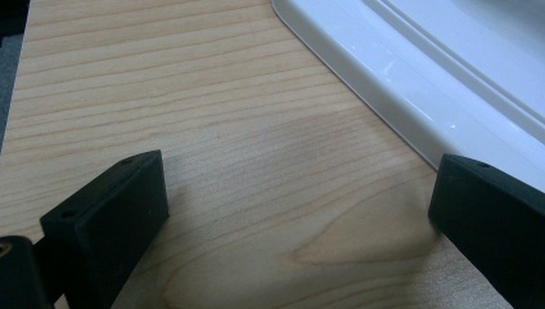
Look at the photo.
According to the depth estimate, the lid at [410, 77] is 5 inches from the camera.
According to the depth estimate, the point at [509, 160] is 4 inches from the camera.
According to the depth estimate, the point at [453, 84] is 5 inches from the camera.
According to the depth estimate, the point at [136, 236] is 3 inches from the camera.
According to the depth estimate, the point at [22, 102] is 5 inches from the camera.
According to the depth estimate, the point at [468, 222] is 3 inches from the camera.
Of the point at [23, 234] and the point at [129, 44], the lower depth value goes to the point at [23, 234].
